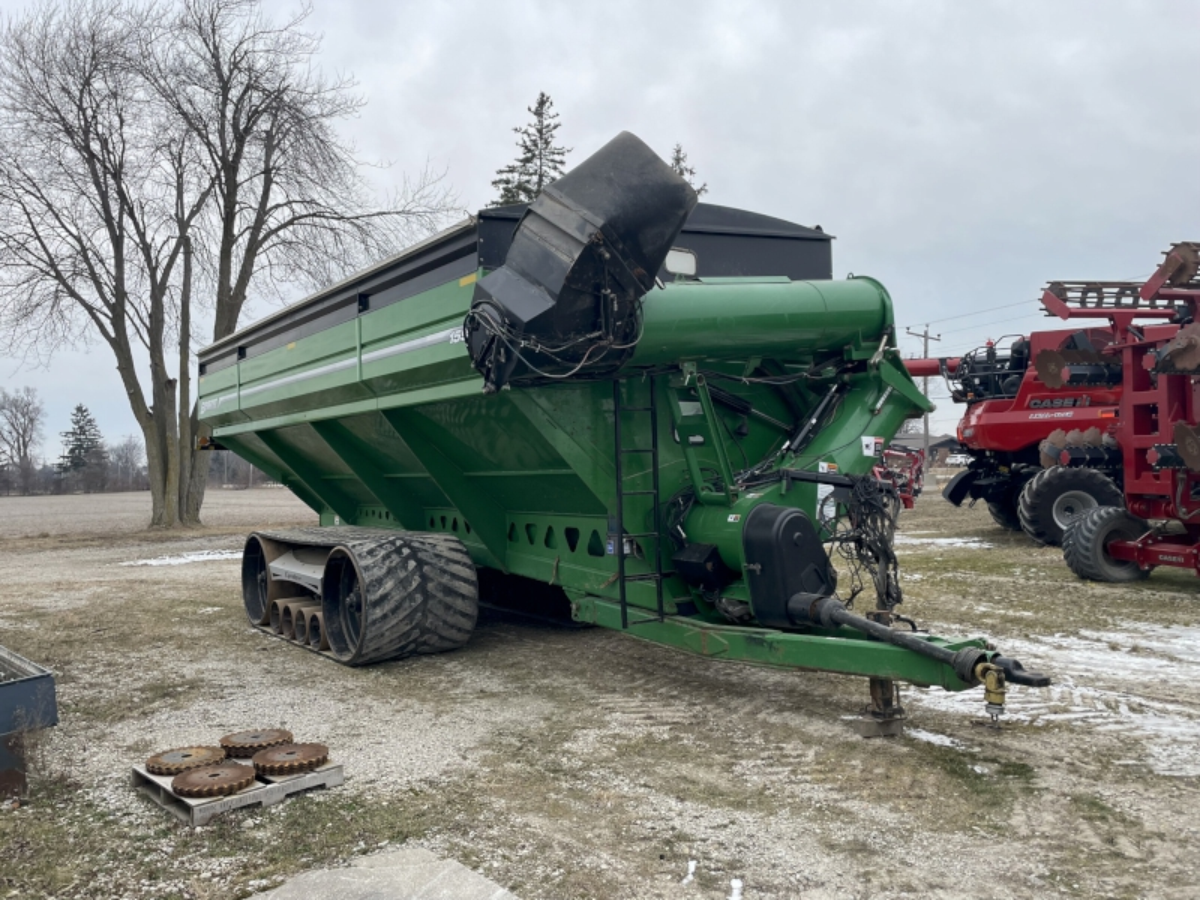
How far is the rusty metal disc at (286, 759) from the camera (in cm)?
411.3
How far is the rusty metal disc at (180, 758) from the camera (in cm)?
416.0
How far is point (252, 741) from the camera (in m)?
4.484
